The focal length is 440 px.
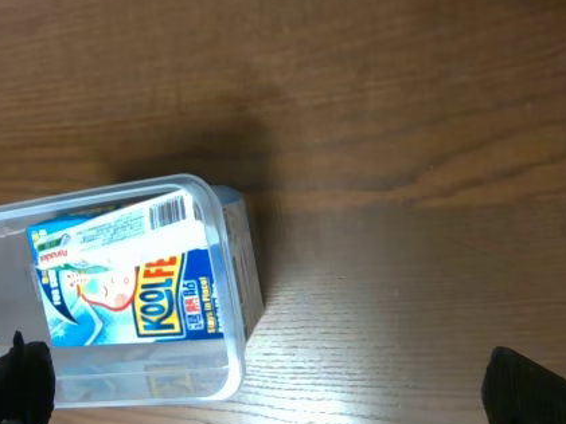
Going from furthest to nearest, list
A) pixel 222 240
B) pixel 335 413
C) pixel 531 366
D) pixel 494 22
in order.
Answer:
pixel 335 413
pixel 494 22
pixel 222 240
pixel 531 366

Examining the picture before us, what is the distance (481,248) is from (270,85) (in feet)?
0.616

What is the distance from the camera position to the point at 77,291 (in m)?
0.335

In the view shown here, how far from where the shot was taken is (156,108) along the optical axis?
338 millimetres

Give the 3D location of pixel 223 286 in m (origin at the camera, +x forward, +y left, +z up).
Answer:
(0.251, 0.034, -0.043)

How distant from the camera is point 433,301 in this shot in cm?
31.3

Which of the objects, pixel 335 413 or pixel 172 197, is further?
pixel 335 413

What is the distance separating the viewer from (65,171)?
1.183 ft

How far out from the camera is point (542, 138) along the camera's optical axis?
0.288 meters

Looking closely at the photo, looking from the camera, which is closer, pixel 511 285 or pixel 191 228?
pixel 191 228

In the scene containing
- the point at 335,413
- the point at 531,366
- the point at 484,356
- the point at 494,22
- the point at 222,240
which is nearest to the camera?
the point at 531,366

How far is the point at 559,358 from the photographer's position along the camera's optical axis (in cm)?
30.1

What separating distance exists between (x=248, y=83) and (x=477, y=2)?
0.161 meters

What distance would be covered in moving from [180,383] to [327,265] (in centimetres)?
13.3

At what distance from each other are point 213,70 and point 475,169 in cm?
19.9

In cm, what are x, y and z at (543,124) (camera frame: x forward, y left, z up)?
(28.7, -16.8, 5.7)

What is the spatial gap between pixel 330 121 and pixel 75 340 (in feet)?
0.856

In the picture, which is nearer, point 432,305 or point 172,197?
point 172,197

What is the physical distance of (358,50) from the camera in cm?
30.4

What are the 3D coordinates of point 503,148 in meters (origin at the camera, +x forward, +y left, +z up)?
(0.294, -0.146, 0.042)

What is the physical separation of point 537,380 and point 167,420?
1.172 feet

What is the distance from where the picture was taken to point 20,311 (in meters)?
0.383

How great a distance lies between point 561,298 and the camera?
0.297 meters
